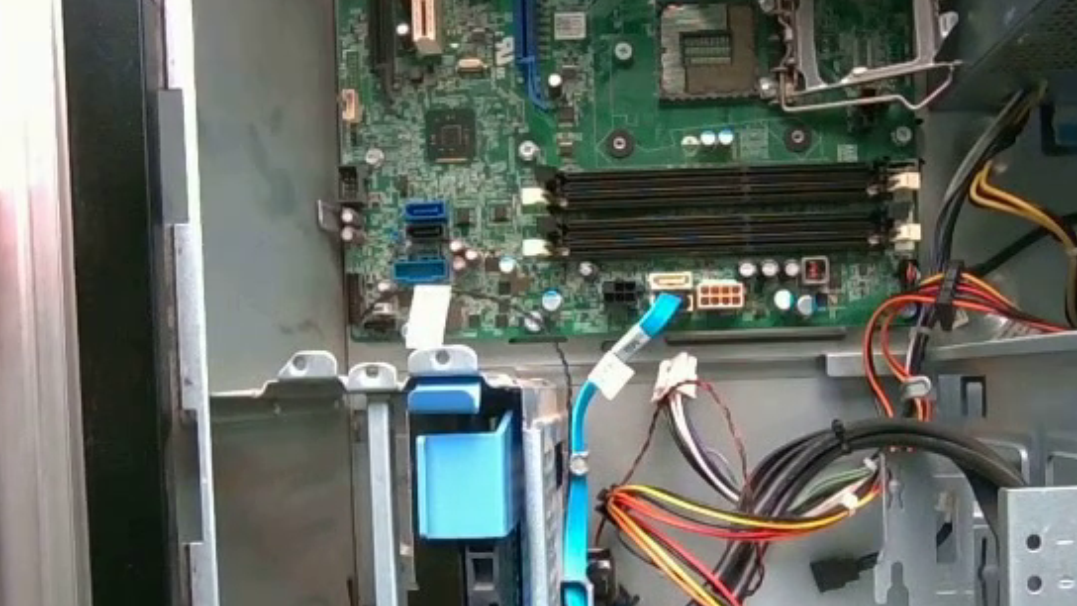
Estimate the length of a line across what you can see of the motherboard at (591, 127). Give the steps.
Real span ≈ 24.5 cm
Opposite edges: (341, 127), (915, 127)
Span in pixels = 915 - 341 = 574 px
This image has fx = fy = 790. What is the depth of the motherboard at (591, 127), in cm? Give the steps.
Distance from the camera = focal length * real span / span in pixels = 790 * 24.5 / 574 = 33.7 cm
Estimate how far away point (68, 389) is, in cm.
36.0
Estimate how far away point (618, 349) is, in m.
0.28
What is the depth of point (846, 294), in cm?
33.1
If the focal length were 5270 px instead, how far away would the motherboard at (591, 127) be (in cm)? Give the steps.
Distance from the camera = focal length * real span / span in pixels = 5270 * 24.5 / 574 = 224.9 cm
